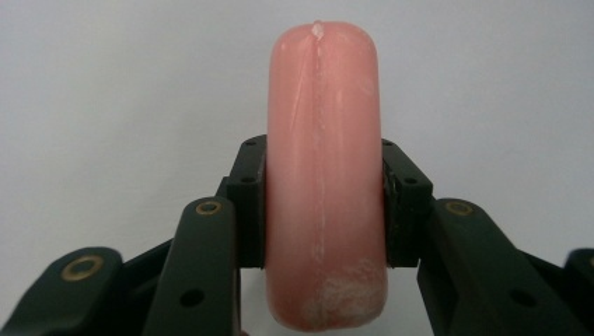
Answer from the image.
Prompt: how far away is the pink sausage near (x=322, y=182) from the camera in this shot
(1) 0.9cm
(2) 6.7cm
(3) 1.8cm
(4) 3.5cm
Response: 2

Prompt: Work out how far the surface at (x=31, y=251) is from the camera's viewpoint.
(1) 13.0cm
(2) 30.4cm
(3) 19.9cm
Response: 1

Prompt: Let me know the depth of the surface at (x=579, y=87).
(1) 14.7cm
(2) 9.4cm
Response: 1

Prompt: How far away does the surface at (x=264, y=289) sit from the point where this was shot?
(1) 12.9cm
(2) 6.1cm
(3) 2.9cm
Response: 1

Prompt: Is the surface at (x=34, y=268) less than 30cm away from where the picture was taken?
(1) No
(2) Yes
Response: 2

